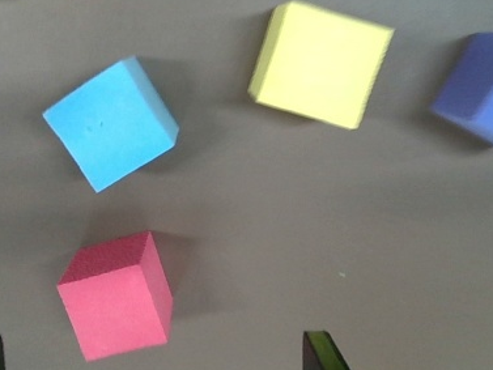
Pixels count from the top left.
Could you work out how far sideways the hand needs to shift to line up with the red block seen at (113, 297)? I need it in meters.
0.037 meters to the left.
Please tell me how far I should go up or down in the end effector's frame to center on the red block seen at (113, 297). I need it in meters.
0.053 meters down.
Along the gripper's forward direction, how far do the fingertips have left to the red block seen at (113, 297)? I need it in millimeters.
168 millimeters.
